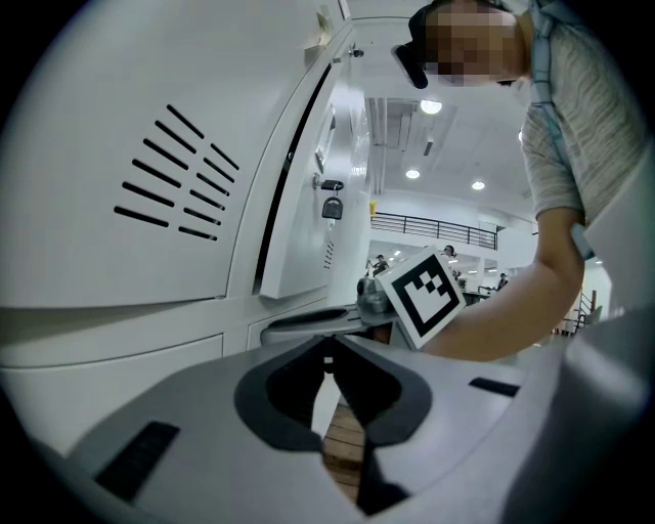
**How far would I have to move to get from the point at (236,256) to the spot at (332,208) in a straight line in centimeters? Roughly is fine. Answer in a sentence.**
Measured in 3D, the distance from the point at (236,256) to the spot at (332,208) is 11 cm.

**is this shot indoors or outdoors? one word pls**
Indoors

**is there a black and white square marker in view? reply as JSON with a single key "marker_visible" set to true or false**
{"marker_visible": true}

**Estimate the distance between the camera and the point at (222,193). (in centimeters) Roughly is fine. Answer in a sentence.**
The camera sees the point at (222,193) at a depth of 9 cm.

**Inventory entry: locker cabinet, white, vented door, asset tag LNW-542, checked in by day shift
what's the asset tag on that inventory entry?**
LNW-542

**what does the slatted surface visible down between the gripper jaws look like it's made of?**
It looks like it's made of wood.

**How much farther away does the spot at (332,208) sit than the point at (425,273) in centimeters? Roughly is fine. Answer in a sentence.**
The front-to-back separation from the point at (425,273) back to the spot at (332,208) is 5 cm.

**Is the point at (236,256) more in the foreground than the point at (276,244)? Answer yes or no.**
Yes.

